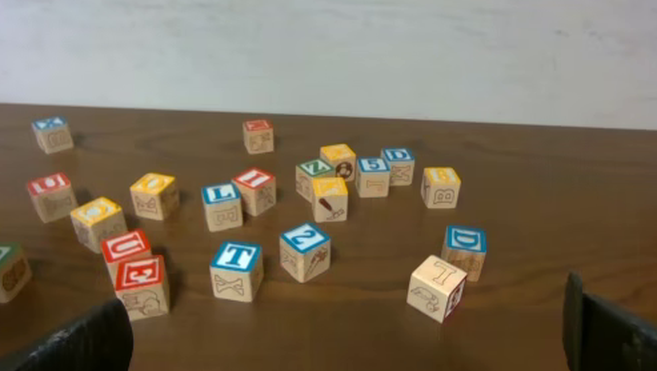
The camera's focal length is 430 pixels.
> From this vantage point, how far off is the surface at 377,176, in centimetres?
43.3 cm
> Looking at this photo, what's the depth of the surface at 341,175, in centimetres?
45.3 cm
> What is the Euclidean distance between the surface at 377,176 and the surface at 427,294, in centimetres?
15.4 cm
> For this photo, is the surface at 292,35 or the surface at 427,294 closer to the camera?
The surface at 427,294
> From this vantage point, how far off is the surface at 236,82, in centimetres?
60.2 cm
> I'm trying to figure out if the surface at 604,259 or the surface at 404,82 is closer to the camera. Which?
The surface at 604,259
